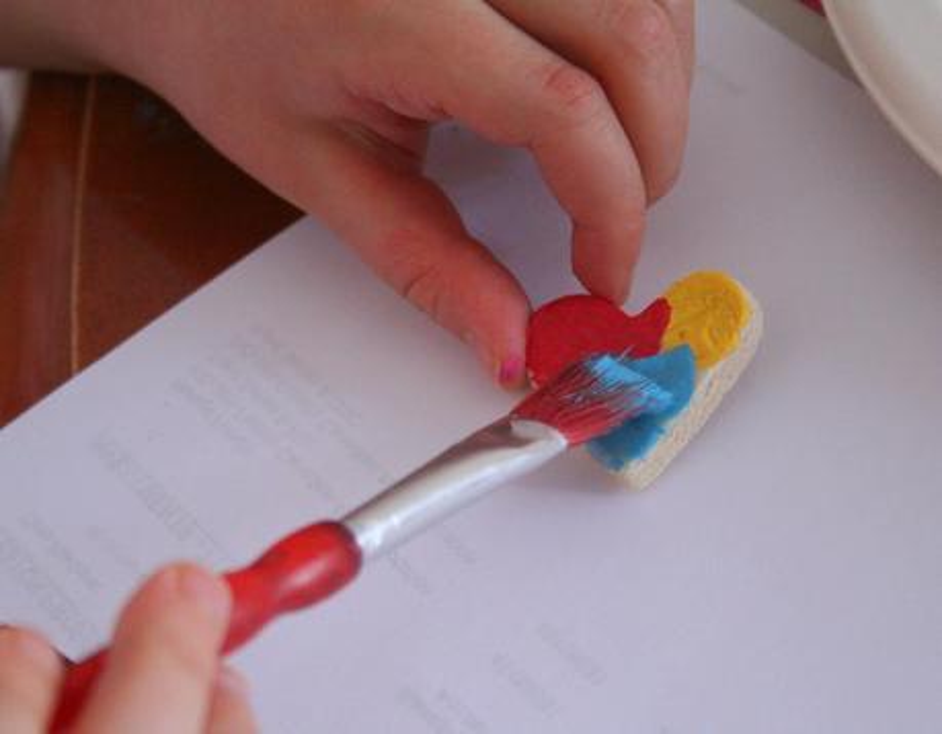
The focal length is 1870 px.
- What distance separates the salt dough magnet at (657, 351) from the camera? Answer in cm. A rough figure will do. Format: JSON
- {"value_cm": 33}
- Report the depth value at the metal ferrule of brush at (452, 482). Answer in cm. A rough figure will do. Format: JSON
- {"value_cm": 29}
